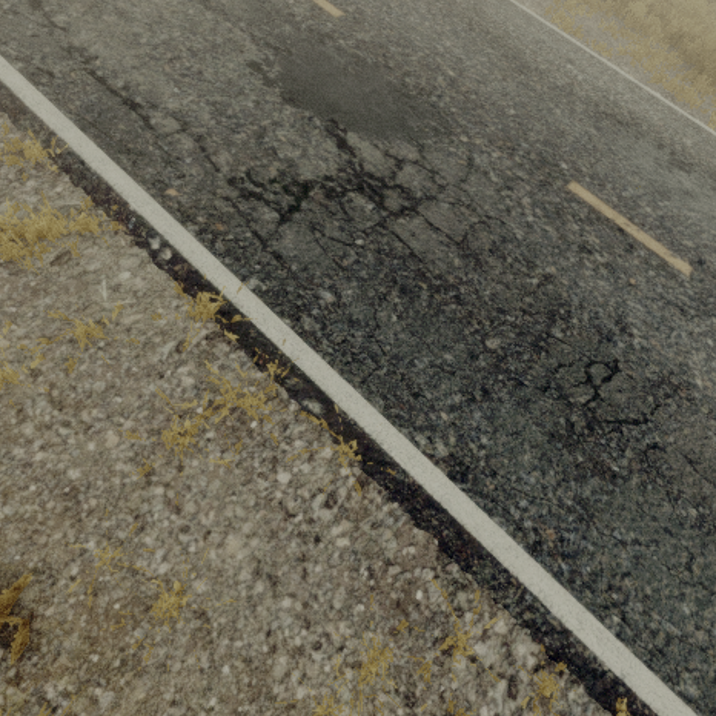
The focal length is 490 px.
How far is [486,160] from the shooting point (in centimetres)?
504

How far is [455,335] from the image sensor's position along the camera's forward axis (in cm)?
389

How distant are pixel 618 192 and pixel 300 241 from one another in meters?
3.75

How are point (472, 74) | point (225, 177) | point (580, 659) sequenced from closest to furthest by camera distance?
1. point (580, 659)
2. point (225, 177)
3. point (472, 74)

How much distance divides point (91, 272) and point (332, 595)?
2.79m

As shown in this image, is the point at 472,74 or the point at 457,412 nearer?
the point at 457,412

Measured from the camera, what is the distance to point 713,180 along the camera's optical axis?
6078mm

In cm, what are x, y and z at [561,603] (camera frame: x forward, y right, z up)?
(316, 127, -151)

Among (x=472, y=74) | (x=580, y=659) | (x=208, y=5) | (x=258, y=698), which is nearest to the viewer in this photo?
(x=258, y=698)

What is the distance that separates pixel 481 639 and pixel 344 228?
3129mm

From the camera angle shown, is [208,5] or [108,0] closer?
[108,0]

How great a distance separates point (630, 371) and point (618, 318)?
0.53 meters

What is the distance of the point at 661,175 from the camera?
5761mm

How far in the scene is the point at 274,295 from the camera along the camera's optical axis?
3.72 metres

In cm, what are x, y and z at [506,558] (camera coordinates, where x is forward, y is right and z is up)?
(321, 94, -126)

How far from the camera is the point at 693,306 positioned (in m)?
4.68

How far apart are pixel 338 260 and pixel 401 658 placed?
9.04ft

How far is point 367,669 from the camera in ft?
9.42

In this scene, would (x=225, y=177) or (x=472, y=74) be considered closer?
(x=225, y=177)

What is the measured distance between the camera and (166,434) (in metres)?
3.06

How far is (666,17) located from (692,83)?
2478 mm

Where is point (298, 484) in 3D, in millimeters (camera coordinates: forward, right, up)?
(3260, -382, -809)

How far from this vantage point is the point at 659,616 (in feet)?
10.6
